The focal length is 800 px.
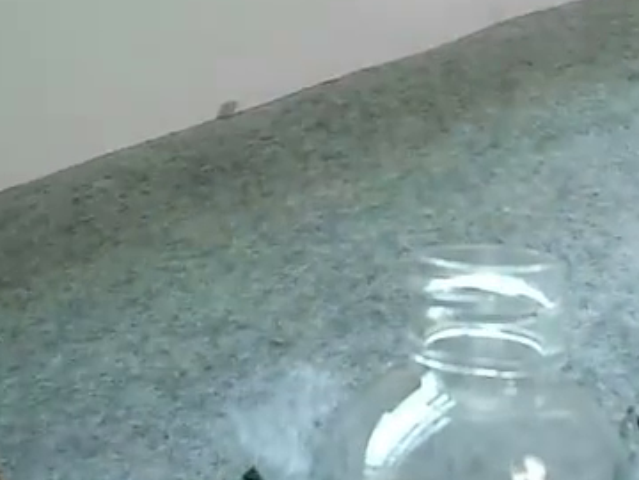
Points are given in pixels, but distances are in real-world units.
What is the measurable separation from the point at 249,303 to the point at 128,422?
0.074 metres

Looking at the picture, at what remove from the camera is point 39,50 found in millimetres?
435

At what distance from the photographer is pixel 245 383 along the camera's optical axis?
0.991 ft

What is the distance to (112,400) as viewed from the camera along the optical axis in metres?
0.303

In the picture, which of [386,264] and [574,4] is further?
[574,4]

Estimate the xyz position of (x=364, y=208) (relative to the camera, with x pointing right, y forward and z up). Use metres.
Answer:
(0.022, 0.395, 0.015)

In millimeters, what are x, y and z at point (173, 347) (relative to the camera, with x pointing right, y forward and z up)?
(-59, 325, -43)

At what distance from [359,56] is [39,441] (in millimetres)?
330

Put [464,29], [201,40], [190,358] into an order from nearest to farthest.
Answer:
[190,358] → [201,40] → [464,29]

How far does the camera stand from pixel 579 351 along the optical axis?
0.292 meters

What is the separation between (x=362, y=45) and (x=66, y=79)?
18.5 centimetres

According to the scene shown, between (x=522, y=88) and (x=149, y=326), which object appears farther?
(x=522, y=88)

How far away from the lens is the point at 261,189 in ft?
1.384

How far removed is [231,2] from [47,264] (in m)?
0.186

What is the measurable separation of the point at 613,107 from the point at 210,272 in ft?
0.818

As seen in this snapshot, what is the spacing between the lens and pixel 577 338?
297 mm

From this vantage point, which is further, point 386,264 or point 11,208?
point 11,208

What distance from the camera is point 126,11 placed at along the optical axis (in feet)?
1.470

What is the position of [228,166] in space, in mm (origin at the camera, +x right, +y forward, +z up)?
(-49, 444, 39)

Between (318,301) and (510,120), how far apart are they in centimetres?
18.4

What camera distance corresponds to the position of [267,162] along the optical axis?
17.44 inches

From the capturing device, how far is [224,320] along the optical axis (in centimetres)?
33.6

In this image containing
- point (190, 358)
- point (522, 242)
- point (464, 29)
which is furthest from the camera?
point (464, 29)
